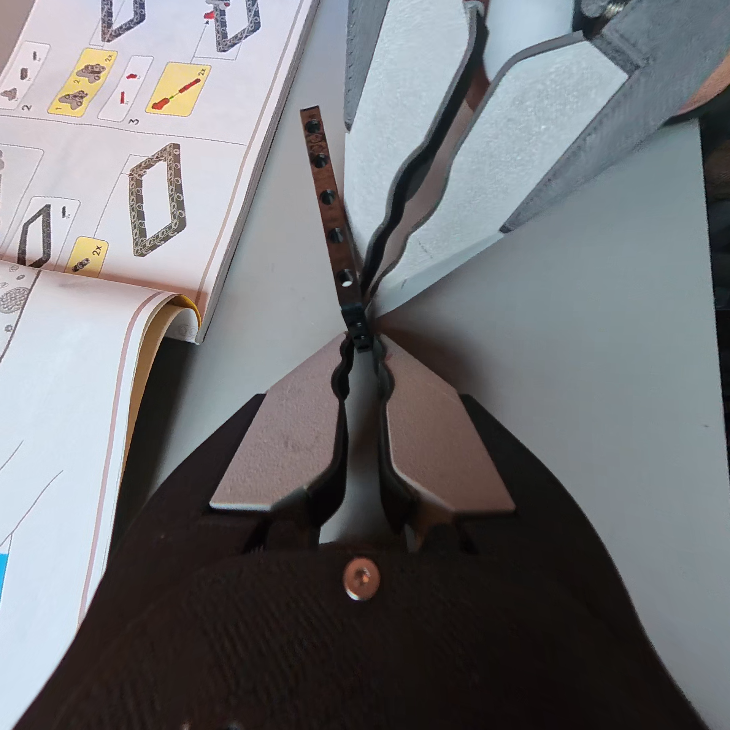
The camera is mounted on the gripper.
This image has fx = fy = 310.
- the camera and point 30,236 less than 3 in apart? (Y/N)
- N
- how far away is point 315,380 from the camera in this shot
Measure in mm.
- Close to 100 mm.
